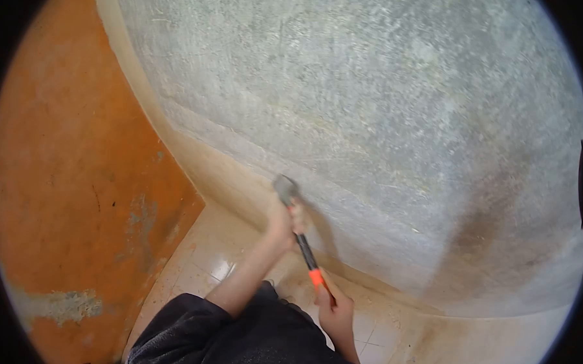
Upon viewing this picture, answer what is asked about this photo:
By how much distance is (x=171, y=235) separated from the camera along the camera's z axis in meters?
1.184

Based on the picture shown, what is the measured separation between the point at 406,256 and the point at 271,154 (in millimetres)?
417

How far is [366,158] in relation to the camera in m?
0.236

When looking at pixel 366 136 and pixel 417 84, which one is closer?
pixel 417 84

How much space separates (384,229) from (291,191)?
20.7 cm

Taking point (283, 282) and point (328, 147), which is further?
point (283, 282)

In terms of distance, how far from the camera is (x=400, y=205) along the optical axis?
0.270 metres

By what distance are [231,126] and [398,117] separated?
28.6cm

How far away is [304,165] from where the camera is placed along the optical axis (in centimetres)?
32.6

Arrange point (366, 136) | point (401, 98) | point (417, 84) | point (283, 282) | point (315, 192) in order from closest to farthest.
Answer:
1. point (417, 84)
2. point (401, 98)
3. point (366, 136)
4. point (315, 192)
5. point (283, 282)

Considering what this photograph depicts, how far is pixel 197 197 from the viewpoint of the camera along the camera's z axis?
132.1cm

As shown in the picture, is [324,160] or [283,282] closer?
[324,160]

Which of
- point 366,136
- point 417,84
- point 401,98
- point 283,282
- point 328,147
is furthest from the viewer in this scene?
point 283,282

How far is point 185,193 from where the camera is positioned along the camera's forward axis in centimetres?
115.8

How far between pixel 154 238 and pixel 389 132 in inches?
51.92

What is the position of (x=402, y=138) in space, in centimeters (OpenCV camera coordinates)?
(11.5, -4.5, 18.0)

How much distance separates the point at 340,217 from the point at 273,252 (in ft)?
0.550

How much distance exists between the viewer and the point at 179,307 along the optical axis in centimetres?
25.5

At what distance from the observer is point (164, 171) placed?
866 mm

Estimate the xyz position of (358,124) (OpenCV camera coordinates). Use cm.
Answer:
(7.2, -6.2, 19.9)

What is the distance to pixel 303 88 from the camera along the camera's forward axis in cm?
19.8

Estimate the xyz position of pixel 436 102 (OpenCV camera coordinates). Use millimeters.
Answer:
(124, -68, 126)

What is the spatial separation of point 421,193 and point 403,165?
56 millimetres
